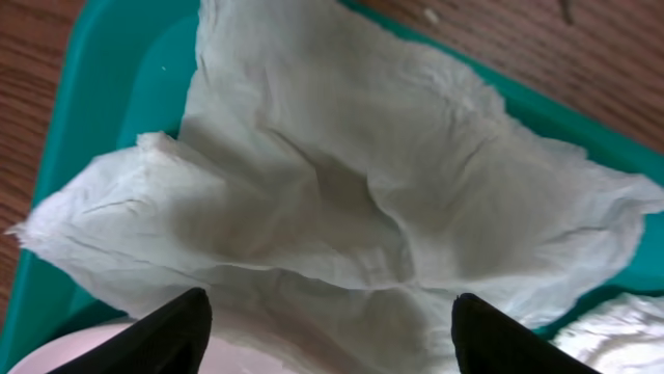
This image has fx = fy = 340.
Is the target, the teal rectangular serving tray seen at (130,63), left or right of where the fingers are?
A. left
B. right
A
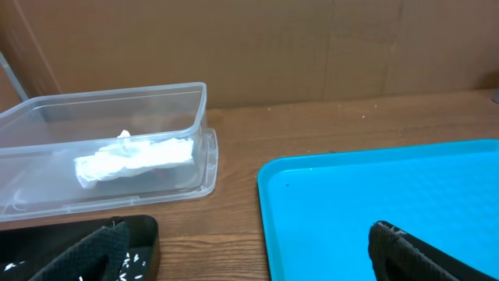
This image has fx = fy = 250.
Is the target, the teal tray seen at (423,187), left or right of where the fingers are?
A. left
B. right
B
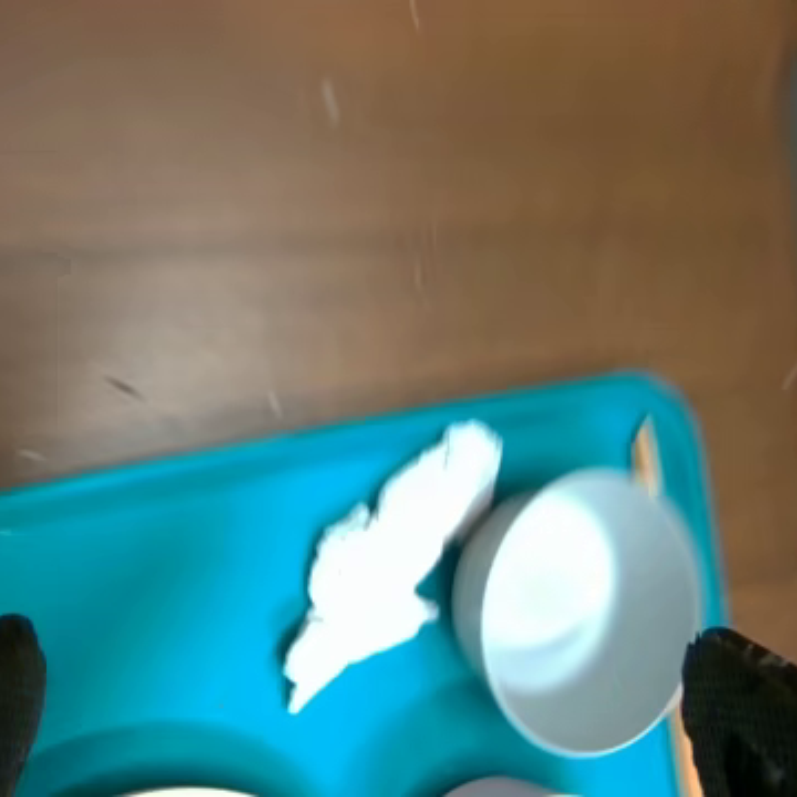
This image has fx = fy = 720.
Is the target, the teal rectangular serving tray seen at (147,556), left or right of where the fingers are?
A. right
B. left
B
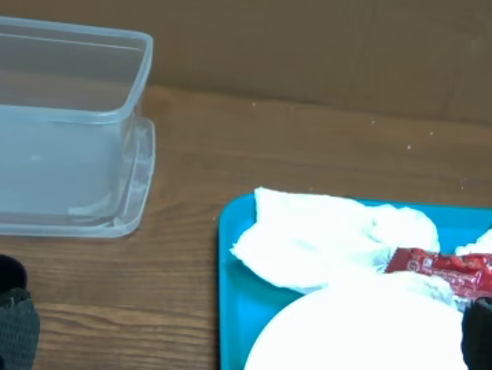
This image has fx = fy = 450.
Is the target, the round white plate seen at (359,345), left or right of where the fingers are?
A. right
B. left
A
